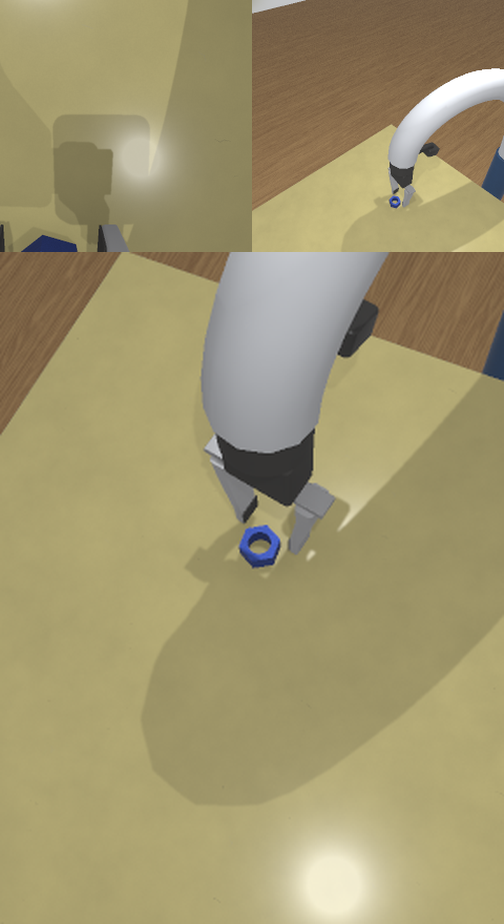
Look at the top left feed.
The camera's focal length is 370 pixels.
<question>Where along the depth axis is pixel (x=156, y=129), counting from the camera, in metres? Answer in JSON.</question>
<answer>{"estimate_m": 0.181}</answer>
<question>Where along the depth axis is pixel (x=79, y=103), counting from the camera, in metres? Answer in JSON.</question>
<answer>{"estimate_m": 0.172}</answer>
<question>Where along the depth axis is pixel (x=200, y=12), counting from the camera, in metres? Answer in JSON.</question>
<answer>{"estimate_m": 0.172}</answer>
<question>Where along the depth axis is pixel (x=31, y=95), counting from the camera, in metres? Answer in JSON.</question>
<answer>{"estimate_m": 0.167}</answer>
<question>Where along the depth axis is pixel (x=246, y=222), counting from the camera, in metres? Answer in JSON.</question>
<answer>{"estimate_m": 0.201}</answer>
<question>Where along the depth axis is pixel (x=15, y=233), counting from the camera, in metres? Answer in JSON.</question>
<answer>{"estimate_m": 0.181}</answer>
